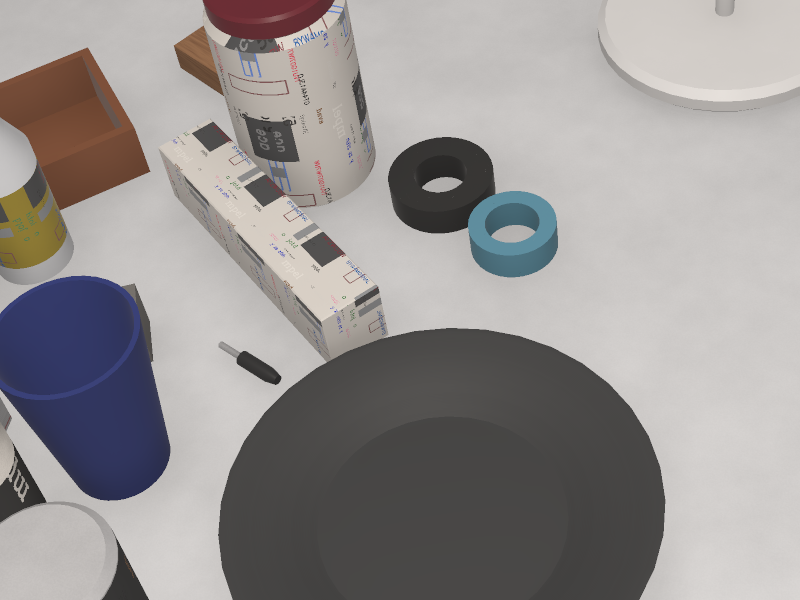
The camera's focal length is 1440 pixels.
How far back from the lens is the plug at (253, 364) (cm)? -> Around 81.1 centimetres
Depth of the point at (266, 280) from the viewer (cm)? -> Around 83.4 centimetres
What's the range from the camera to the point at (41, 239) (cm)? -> Around 86.5 centimetres
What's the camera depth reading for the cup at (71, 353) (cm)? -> Around 76.5 centimetres
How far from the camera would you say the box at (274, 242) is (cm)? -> Around 82.2 centimetres
